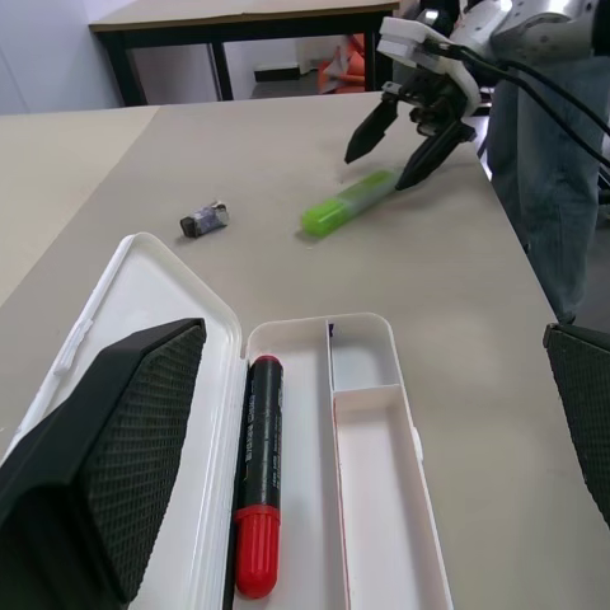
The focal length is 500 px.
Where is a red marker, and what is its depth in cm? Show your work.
Location: (257, 517)
Edges: (243, 477), (280, 477)
Apparent size = 280 − 243 = 37 px
Actual size ≈ 1.6 cm
Depth = focal length × actual size / apparent size = 500 × 1.6 / 37 = 21.6 cm
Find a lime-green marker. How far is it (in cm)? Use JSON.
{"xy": [322, 219], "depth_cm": 39.7}
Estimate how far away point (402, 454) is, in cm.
23.5
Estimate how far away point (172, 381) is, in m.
0.083
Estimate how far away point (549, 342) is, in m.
0.100
